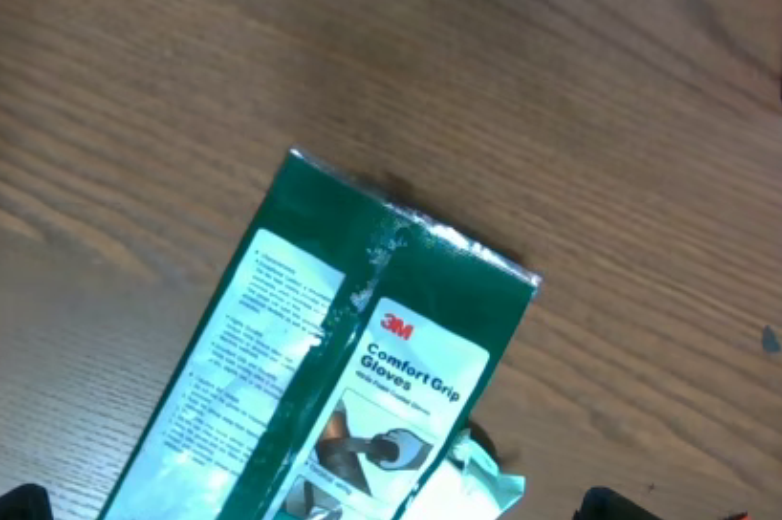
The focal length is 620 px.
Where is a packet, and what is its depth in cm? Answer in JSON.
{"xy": [366, 310], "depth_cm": 29.9}
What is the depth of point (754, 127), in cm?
33.4
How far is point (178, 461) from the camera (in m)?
0.308
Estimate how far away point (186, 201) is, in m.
0.314
